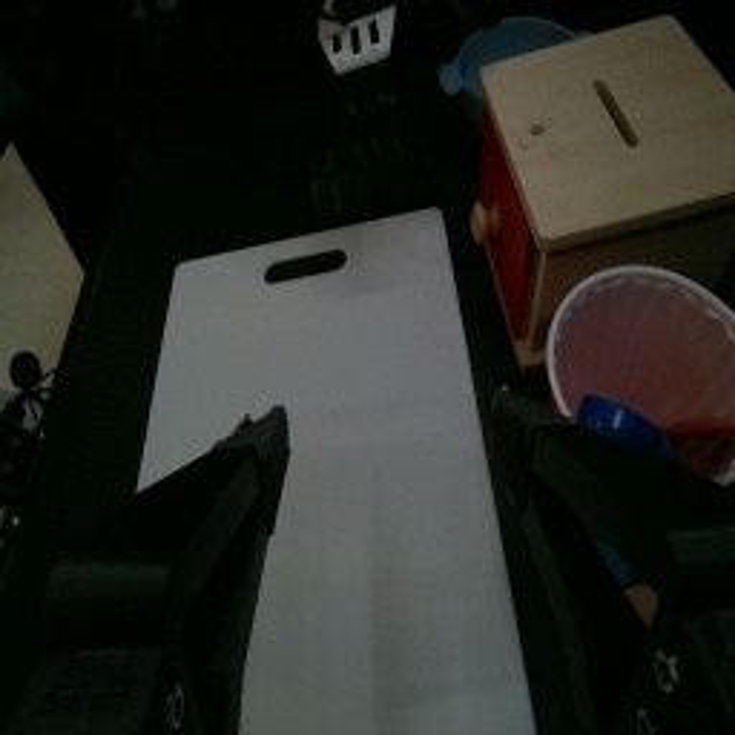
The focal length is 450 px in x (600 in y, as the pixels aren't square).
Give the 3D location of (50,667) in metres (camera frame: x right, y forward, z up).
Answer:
(-0.049, 0.069, -0.035)

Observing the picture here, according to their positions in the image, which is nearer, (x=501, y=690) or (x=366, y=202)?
(x=501, y=690)

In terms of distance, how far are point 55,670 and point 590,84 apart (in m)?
0.350

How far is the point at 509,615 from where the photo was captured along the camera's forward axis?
0.244m

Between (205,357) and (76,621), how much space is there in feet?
1.049

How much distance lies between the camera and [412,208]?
0.423m

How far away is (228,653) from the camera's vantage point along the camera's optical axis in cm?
10.1

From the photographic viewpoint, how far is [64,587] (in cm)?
7.1

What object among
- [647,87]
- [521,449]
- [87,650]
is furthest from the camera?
[647,87]

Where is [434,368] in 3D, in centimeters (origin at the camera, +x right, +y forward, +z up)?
(5.0, 33.0, 0.0)

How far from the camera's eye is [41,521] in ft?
1.064

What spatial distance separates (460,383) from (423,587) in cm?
11.2

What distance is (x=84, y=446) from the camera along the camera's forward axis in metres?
0.351

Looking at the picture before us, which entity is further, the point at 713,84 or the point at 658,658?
the point at 713,84

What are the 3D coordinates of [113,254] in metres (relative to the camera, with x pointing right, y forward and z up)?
(-0.267, 0.471, 0.091)

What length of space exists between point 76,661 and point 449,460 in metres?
0.245

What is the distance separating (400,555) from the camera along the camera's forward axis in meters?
0.269

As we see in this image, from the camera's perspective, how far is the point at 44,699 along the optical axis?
0.066 m

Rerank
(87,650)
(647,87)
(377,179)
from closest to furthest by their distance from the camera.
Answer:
(87,650) → (647,87) → (377,179)

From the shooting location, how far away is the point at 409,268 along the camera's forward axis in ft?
1.261

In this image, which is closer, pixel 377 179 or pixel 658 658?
pixel 658 658

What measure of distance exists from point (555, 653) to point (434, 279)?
222mm

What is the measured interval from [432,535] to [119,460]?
238 millimetres
